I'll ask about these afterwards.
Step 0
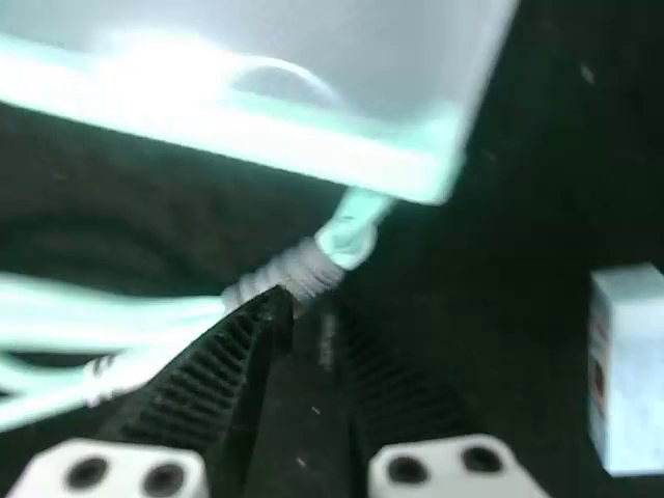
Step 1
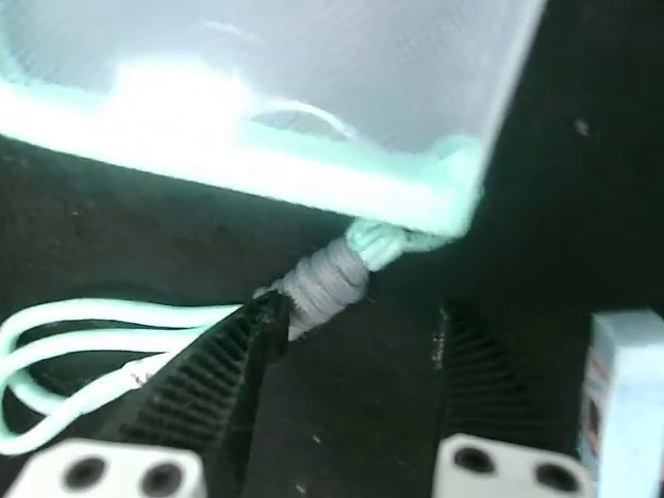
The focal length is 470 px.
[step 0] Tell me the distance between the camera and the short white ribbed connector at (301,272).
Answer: 122 mm
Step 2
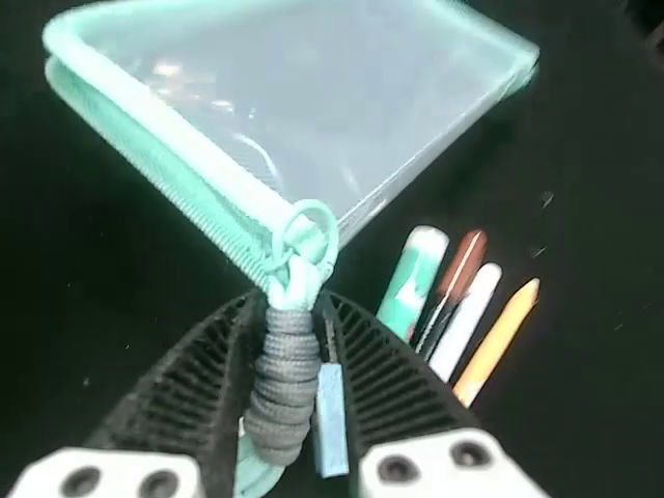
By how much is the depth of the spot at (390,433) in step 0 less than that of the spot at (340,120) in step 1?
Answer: 29 mm
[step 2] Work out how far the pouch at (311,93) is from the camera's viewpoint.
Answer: 253 mm
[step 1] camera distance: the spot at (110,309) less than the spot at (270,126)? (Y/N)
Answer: N
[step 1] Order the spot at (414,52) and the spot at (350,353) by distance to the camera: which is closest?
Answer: the spot at (414,52)
